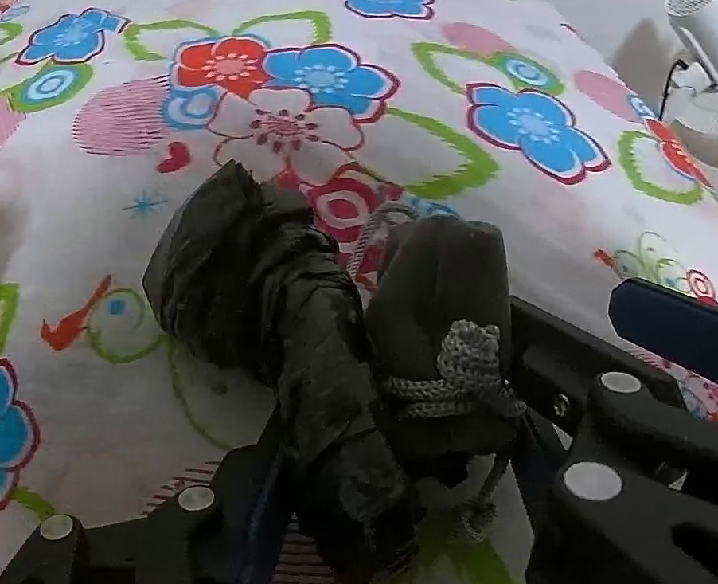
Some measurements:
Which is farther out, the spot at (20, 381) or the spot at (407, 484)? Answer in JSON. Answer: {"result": "spot at (20, 381)"}
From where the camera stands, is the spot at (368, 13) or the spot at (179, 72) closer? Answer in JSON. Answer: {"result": "spot at (179, 72)"}
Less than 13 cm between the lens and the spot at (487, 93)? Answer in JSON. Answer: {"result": false}
